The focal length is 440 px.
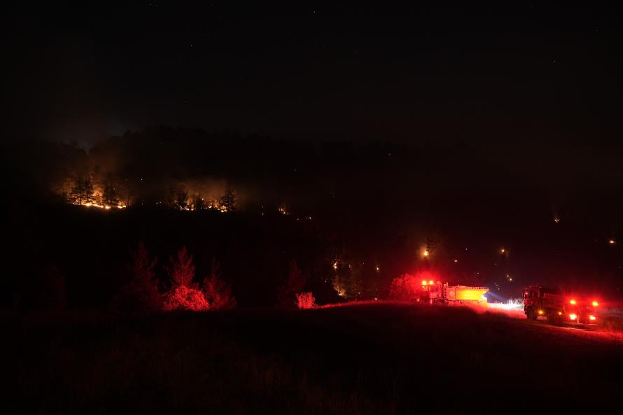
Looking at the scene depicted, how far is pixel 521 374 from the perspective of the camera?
13.9 meters

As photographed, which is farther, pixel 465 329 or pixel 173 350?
pixel 465 329

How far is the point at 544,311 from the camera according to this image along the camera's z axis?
31876 mm

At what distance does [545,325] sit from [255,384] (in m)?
25.7

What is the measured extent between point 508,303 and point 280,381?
66699mm

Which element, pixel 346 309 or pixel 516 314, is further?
pixel 516 314

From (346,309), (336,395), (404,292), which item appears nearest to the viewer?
(336,395)

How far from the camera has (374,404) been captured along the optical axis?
8.86m

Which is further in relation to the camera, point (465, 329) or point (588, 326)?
point (588, 326)

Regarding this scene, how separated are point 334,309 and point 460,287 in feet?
64.3

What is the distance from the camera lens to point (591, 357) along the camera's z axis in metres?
17.6

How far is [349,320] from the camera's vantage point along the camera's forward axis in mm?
19863

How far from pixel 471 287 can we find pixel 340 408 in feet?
118

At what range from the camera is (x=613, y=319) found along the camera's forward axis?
111 ft

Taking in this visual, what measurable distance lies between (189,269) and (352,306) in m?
40.0

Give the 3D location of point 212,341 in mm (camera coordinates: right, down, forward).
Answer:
(-2712, 3691, 11896)

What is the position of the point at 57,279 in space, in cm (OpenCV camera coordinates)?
(-3130, 894, 5355)

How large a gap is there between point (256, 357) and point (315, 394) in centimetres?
259

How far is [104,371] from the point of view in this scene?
8301 mm

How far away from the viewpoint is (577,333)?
24.7 meters

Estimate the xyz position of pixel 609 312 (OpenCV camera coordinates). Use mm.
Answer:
(33401, 11815, 48823)

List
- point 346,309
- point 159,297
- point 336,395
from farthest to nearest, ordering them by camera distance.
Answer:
1. point 159,297
2. point 346,309
3. point 336,395

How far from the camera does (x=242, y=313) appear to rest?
1849 cm
